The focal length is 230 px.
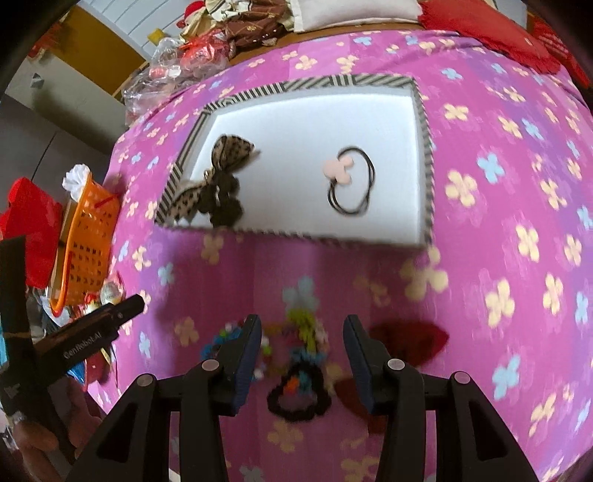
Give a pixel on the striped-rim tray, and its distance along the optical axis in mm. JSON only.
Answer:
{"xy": [311, 83], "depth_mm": 241}

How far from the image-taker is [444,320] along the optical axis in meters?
0.17

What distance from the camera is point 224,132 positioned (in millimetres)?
309

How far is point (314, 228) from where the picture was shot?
22.4 centimetres

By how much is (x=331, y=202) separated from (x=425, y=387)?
0.19 m

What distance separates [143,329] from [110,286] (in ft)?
0.38

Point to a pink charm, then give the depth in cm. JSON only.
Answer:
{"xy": [348, 178], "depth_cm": 21.9}

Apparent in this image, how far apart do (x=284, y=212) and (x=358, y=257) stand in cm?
9.3

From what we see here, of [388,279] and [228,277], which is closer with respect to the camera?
[388,279]

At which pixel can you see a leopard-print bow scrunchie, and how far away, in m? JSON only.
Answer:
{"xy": [219, 182], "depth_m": 0.262}

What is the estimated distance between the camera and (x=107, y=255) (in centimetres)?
38.1

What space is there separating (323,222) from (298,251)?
3.8cm

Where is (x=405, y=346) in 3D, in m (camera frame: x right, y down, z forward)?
(0.086, 0.067, 0.160)

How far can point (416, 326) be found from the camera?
16.2cm

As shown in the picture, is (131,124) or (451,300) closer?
(451,300)

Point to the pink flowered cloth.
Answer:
[500, 223]

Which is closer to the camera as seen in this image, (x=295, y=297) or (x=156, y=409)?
(x=156, y=409)

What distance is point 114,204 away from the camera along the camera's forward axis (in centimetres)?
38.7

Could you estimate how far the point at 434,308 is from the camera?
0.565ft

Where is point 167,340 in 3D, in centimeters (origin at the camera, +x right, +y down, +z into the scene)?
(-18.3, 10.8, 26.7)

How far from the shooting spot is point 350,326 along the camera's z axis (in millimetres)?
102
